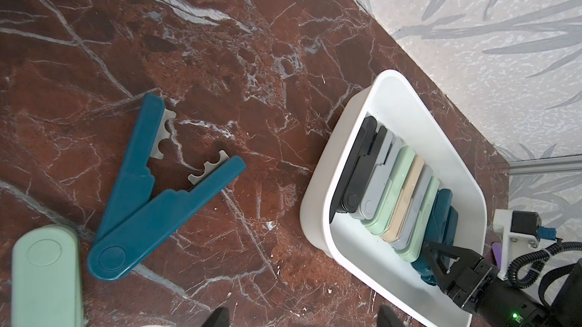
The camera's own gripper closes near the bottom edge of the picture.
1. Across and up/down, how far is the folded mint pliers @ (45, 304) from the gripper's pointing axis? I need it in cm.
Left: 17 cm / down: 6 cm.
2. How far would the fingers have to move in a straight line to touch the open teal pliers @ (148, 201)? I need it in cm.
~17 cm.
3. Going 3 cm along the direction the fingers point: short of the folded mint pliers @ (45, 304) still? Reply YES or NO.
YES.
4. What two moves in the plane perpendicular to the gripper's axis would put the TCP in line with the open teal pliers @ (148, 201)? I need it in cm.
Left: 12 cm / down: 2 cm.
